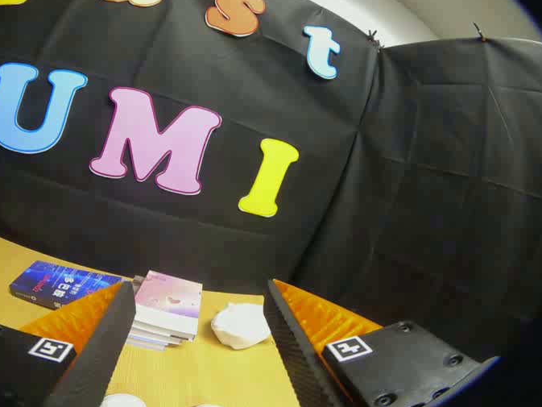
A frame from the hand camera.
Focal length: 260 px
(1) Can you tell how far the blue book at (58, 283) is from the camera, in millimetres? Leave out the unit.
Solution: 454
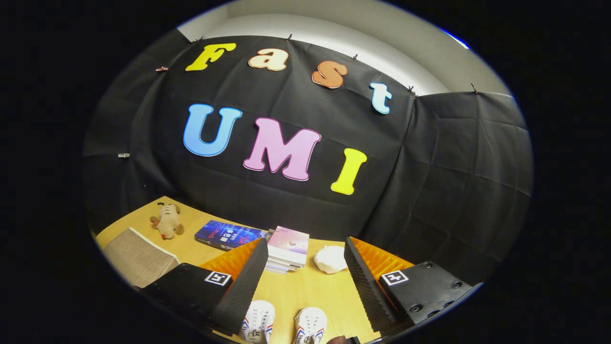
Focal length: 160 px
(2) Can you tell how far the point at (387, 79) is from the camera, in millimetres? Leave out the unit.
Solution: 862
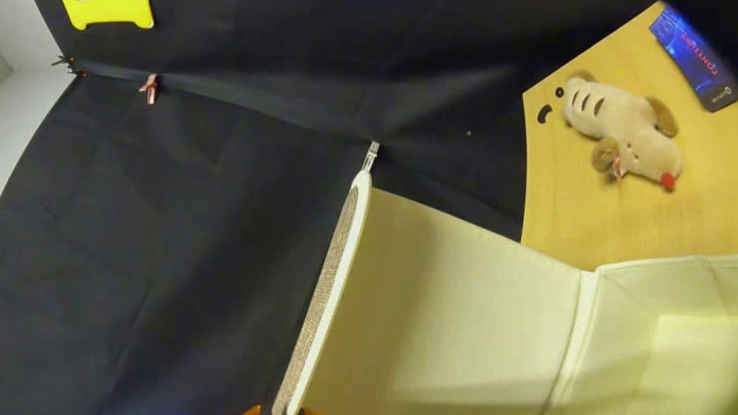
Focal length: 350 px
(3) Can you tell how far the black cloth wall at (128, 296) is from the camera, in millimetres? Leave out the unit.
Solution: 683
